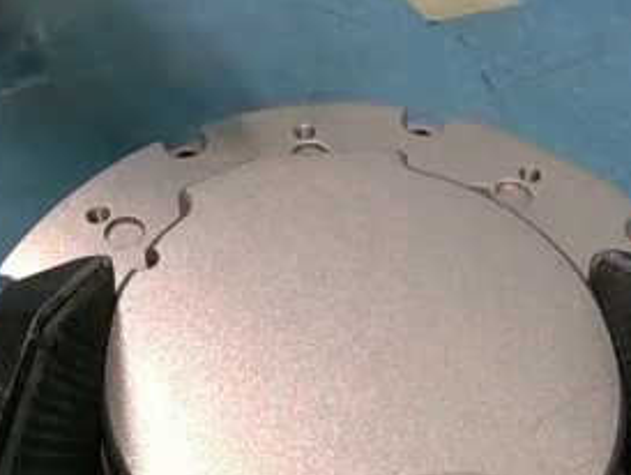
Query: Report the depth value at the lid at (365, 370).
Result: 9.2 cm
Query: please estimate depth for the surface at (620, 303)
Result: 9.8 cm
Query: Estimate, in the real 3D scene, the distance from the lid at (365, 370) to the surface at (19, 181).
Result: 9.9 cm
